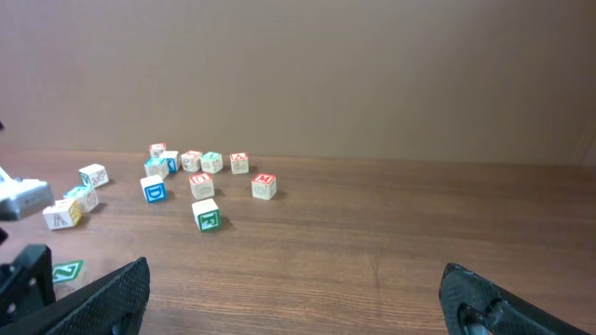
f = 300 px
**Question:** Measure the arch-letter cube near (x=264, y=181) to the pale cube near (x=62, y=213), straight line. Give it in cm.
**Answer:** Around 28.0 cm.

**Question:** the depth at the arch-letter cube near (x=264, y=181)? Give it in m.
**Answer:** I'd estimate 0.480 m.

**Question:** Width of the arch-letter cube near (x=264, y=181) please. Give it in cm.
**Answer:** Close to 3.9 cm.

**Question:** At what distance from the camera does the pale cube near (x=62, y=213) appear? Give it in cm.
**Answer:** Its depth is about 40.8 cm.

